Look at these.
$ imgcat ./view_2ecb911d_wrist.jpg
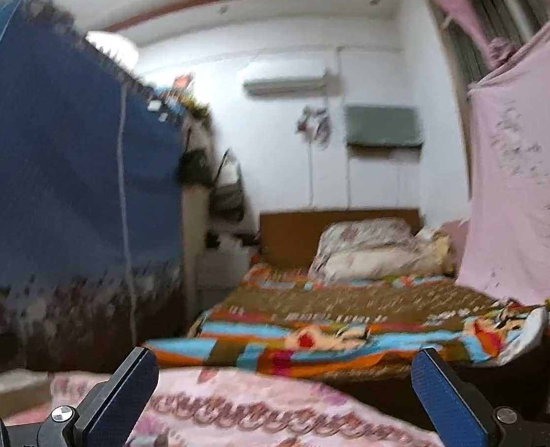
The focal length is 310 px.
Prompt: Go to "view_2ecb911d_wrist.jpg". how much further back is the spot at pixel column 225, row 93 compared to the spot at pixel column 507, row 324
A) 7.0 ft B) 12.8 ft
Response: A) 7.0 ft

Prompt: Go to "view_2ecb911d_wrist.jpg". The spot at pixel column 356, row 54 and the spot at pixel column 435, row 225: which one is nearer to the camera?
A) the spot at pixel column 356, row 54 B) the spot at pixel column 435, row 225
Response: B) the spot at pixel column 435, row 225

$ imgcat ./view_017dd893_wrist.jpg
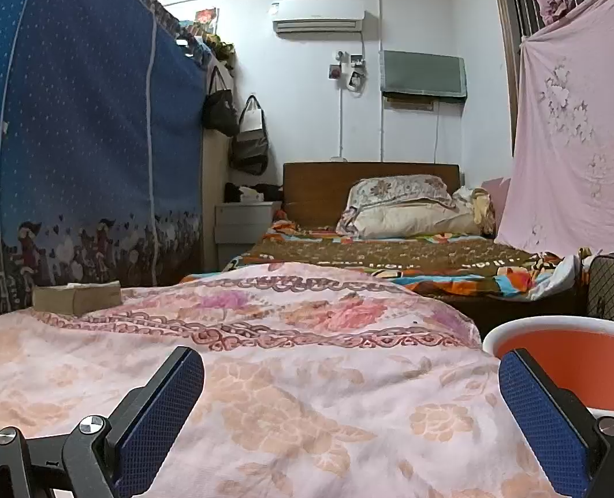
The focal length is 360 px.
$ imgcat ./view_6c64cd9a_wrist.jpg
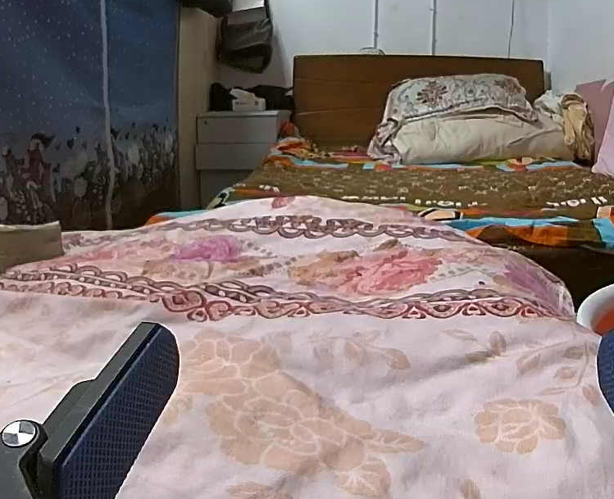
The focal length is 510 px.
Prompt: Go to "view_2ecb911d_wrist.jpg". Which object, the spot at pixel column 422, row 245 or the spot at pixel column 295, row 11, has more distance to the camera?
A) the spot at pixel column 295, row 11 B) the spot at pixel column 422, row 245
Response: A) the spot at pixel column 295, row 11

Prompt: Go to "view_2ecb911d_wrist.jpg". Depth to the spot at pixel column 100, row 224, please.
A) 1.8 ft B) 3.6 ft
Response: B) 3.6 ft

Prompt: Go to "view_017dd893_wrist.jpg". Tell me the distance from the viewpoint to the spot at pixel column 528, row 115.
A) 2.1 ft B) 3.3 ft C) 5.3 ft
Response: C) 5.3 ft

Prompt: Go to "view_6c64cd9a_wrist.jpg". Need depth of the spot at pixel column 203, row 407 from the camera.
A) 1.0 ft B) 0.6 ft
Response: B) 0.6 ft

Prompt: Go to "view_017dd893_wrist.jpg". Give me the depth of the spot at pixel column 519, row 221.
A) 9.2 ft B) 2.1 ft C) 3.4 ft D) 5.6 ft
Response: D) 5.6 ft

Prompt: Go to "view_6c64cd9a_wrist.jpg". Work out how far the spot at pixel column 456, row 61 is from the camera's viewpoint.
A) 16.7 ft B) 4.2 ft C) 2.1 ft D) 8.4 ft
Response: D) 8.4 ft

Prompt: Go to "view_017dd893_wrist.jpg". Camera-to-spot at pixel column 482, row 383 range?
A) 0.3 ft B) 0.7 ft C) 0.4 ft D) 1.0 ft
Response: B) 0.7 ft

